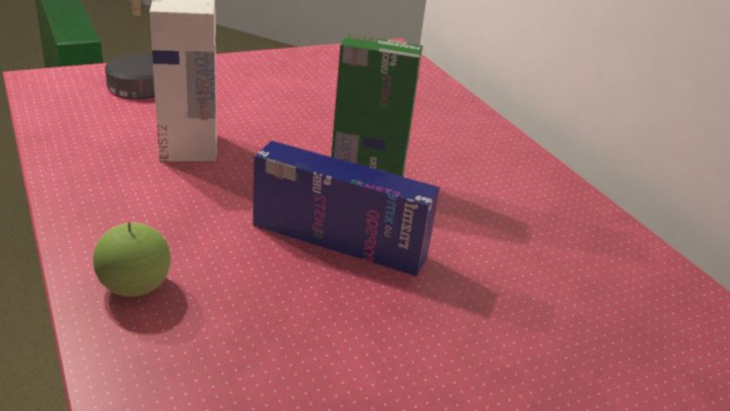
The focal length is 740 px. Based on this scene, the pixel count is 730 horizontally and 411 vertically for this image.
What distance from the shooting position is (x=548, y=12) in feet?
3.407

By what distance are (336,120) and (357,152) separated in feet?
0.155

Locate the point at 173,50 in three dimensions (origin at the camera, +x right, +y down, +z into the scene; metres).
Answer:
(-0.212, -0.172, 0.821)

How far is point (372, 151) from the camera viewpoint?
86.7 centimetres

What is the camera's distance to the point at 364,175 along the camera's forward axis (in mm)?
742

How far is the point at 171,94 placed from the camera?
85.0 cm

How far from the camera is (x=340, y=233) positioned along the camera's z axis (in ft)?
2.506

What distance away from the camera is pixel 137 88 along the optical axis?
3.326ft

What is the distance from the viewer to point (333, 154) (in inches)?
34.60

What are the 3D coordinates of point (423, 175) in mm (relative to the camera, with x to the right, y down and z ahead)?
(73, -37, 928)

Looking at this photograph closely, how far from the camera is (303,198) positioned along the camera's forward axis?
75.9 cm

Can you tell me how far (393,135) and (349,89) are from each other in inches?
2.88

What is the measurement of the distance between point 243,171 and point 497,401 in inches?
16.77

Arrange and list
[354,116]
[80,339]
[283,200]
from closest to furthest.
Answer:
[80,339], [283,200], [354,116]

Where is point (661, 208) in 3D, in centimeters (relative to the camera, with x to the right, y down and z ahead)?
(36.5, 0.4, 91.4)

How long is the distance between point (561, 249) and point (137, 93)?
1.968 feet

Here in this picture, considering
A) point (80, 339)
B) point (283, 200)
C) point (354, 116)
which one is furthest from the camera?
point (354, 116)

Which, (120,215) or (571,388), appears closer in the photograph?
(571,388)

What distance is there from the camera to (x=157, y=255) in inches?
26.29

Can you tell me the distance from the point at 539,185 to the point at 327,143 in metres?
0.277

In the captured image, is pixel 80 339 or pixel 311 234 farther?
pixel 311 234

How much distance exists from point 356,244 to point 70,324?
281mm
